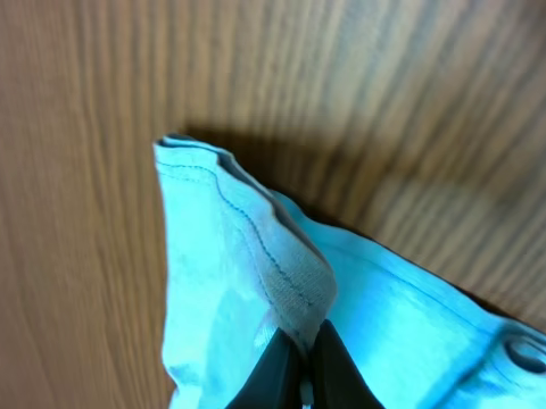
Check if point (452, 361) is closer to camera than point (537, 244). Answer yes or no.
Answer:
No
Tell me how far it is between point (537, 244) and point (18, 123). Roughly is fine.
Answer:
0.26 metres
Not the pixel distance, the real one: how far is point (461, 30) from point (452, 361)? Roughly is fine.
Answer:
0.13 metres
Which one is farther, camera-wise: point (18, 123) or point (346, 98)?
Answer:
Point (18, 123)
